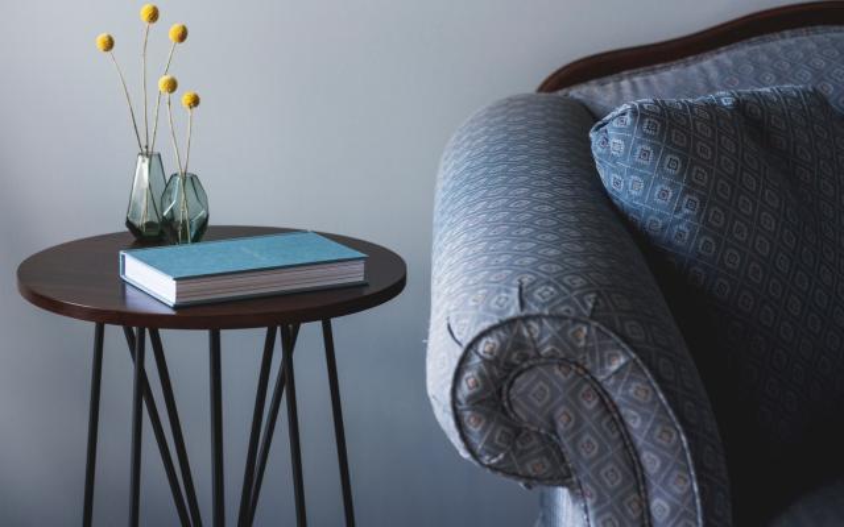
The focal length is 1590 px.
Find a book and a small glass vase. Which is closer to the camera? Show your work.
Book: pixel (241, 269), depth: about 163.7 cm
Small glass vase: pixel (147, 198), depth: about 183.4 cm
Depths: 163.7 < 183.4
Answer: book
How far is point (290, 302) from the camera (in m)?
1.646
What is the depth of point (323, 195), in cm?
214.9
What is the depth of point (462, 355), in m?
1.290
